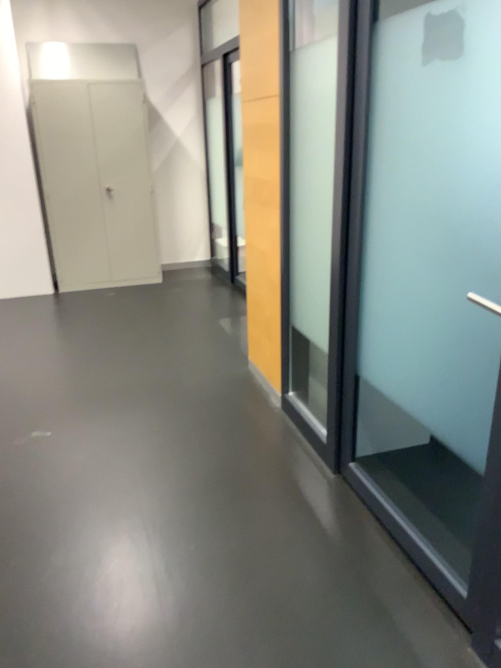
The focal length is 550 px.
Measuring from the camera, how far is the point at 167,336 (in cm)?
405

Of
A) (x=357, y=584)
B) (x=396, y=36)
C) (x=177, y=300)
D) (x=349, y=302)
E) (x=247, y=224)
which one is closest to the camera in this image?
(x=357, y=584)

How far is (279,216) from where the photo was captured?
2.68 m

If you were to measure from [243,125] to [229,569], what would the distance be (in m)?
2.19

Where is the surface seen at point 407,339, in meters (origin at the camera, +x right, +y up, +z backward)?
(0.52, -0.04, -1.80)

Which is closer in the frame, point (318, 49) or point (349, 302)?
point (349, 302)

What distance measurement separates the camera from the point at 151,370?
3496mm

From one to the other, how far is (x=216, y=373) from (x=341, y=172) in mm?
1820

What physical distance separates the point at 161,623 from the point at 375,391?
4.21 feet

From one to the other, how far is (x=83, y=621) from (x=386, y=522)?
1083mm

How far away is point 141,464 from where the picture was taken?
2.52 meters

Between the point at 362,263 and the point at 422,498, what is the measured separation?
1010mm

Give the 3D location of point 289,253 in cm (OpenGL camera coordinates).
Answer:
(20, 36, -271)

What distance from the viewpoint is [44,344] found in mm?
3963

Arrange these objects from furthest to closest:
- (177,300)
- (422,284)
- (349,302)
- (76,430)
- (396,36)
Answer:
(177,300)
(76,430)
(396,36)
(349,302)
(422,284)

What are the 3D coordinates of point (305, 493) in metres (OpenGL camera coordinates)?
(0.23, -0.69, -2.29)

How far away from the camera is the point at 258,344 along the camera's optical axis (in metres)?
3.22

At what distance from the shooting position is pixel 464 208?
1436 mm

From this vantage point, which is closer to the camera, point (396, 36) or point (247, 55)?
point (396, 36)

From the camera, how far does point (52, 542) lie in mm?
2037

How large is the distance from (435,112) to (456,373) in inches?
28.9

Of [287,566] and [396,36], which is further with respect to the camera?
[396,36]

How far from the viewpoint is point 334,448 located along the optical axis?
2330 millimetres
